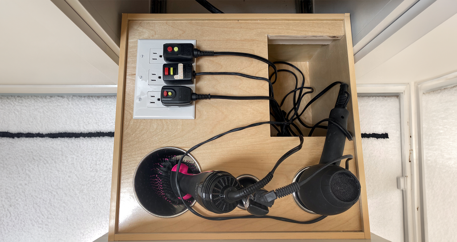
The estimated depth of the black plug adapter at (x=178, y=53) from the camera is 52.5 cm.
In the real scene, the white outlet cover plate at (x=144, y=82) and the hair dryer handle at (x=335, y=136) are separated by 38.6 cm, point to point.
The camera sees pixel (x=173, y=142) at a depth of 51.6 cm.
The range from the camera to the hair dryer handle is 49.2 cm.
